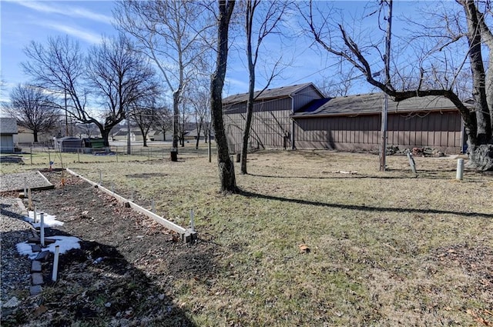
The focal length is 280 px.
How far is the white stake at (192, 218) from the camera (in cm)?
396.1
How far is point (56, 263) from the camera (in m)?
2.92
